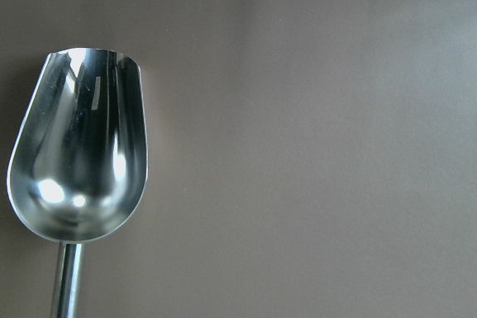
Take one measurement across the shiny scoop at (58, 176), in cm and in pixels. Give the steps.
Real size ~ 9.4 cm
Edge pixels: (10, 161), (138, 202)
Size in the image = sqrt((138 - 10)**2 + (202 - 161)**2) = 134 px
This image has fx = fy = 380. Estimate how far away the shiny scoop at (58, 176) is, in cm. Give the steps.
Depth = focal length * real size / size in the image = 380 * 9.4 / 134 = 26.7 cm
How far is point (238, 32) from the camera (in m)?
0.320
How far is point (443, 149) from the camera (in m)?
0.343
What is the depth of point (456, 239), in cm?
34.7
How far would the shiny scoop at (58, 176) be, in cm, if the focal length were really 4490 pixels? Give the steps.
Depth = focal length * real size / size in the image = 4490 * 9.4 / 134 = 315.0 cm
